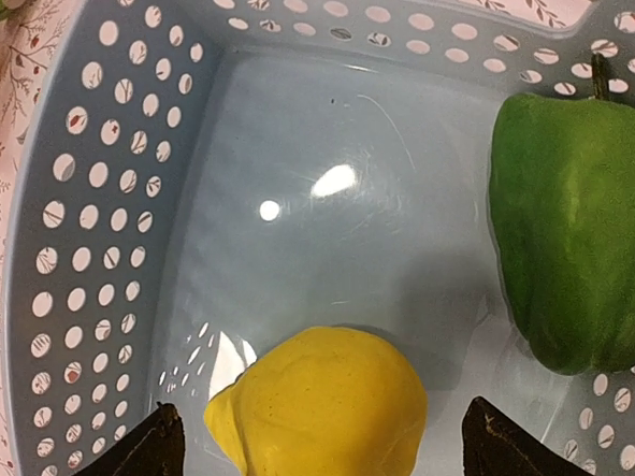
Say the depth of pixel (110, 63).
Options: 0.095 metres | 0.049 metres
0.095 metres
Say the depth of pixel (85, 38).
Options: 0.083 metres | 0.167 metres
0.083 metres
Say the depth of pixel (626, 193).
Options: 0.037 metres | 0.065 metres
0.065 metres
